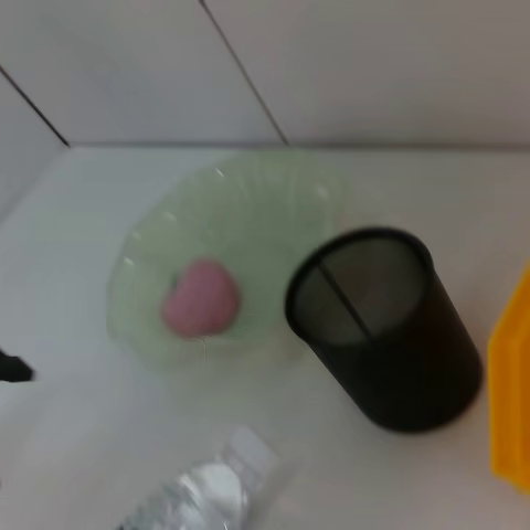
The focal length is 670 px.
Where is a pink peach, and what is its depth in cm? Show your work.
Pixel: (201, 299)
Opposite edges: (182, 337), (225, 268)
Size in pixels = sqrt((225 - 182)^2 + (337 - 268)^2) = 81 px
Actual size: about 6.6 cm
Distance from the camera = focal length * actual size / size in pixels = 670 * 6.6 / 81 = 54.6 cm
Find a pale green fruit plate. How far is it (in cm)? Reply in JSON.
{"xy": [287, 203], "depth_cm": 57.7}
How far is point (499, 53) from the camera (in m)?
0.450
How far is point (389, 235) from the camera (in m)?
0.377
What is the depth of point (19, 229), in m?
0.880
